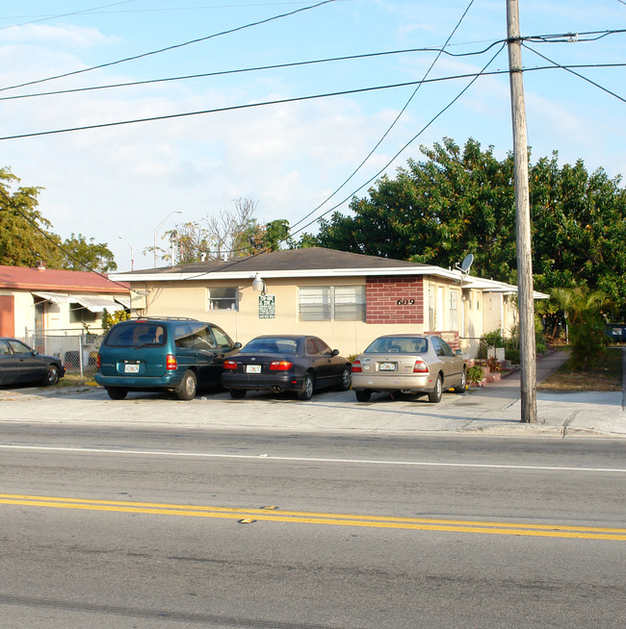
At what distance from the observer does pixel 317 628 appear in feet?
14.7

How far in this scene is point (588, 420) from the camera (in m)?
13.9

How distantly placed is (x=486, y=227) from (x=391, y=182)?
6.40 meters

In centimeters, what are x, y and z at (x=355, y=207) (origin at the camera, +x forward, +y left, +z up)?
(4281, -238, 596)

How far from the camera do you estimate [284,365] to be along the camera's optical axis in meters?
16.9

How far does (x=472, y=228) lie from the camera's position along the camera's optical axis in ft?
127

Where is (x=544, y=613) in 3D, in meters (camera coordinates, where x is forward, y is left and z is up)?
(4.69, -1.41, -1.82)

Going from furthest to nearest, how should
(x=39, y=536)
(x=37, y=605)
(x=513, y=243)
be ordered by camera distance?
(x=513, y=243) → (x=39, y=536) → (x=37, y=605)

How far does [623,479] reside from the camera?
28.5 feet

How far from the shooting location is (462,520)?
22.6ft

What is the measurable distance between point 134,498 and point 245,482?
1360 millimetres

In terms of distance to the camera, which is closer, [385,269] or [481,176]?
[385,269]

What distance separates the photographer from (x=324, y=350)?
18844 millimetres

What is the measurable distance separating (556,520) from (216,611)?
3.45 meters

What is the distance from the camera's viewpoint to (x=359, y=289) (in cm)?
2161

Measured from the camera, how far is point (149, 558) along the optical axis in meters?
5.83

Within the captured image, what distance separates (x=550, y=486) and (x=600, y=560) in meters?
2.69

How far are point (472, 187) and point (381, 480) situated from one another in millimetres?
30854

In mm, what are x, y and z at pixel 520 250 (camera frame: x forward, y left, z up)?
(13820, -3721, 1148)

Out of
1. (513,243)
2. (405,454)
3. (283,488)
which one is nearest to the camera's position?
(283,488)

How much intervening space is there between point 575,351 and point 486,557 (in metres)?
18.2

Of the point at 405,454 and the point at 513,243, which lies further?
the point at 513,243

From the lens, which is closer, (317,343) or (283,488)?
(283,488)
